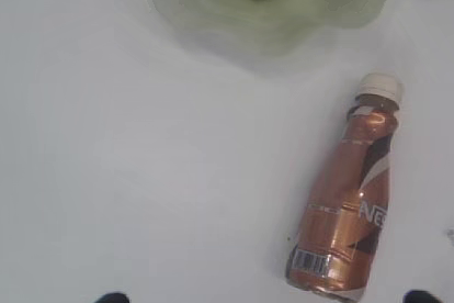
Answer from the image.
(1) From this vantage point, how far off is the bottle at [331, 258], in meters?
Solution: 0.359 m, roughly.
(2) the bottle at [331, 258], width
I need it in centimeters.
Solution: It measures about 4.9 cm.
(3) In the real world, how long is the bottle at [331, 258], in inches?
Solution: Probably 6.4 in.
